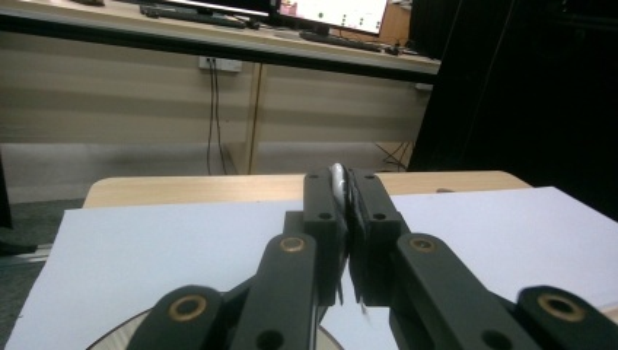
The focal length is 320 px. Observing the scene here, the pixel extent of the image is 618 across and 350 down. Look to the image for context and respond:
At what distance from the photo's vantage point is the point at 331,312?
0.272 meters

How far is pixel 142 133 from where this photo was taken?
4.220 ft

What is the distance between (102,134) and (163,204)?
110.6cm

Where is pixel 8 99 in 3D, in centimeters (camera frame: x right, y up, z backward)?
(-103.1, 25.8, -107.6)

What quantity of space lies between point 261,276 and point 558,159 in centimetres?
143.8

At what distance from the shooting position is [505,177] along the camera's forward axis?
0.672 meters

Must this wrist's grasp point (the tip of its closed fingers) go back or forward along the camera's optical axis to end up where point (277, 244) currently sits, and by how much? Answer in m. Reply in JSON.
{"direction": "back", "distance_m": 0.041}

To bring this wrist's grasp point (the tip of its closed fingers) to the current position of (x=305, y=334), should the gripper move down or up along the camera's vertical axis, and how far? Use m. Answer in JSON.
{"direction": "down", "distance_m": 0.017}

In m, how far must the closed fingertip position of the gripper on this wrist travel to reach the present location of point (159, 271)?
0.229

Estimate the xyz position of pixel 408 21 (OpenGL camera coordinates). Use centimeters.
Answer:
(62.6, 97.0, -198.0)

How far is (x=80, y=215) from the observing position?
1.049 ft

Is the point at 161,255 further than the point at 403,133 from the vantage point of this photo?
No

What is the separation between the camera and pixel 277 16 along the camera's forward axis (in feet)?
4.934

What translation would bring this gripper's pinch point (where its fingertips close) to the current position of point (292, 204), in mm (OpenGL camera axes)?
(-31, -30, -288)

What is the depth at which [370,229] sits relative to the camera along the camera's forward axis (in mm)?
77

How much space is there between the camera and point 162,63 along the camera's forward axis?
3.908 ft

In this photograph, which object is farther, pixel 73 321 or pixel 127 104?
pixel 127 104

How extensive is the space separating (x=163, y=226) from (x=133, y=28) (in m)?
0.775

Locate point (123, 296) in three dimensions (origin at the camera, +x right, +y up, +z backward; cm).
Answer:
(-14.9, -9.7, -25.1)

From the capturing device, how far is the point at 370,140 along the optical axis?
1783mm

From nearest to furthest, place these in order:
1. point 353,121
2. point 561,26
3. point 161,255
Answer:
point 161,255
point 561,26
point 353,121

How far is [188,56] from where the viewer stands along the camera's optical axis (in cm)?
121.8

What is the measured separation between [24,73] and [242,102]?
749 millimetres

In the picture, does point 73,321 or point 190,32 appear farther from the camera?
point 190,32

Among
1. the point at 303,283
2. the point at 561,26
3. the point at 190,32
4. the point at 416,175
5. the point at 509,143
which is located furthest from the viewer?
the point at 509,143

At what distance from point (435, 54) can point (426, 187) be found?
1.459 metres

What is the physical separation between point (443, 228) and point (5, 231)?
138.3 cm
